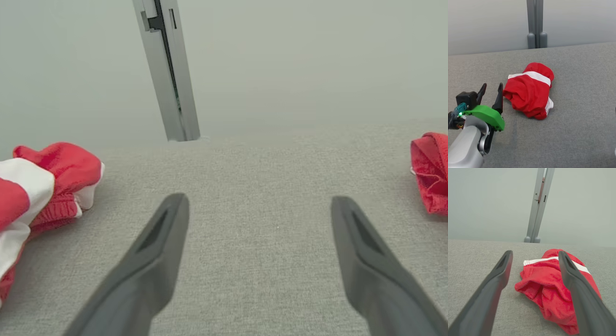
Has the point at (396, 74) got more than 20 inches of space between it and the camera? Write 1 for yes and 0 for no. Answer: 1
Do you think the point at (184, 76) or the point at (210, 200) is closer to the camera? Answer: Going with the point at (210, 200).
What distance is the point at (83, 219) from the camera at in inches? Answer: That's 13.2 inches.
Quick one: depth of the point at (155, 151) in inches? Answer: About 17.9 inches from the camera.
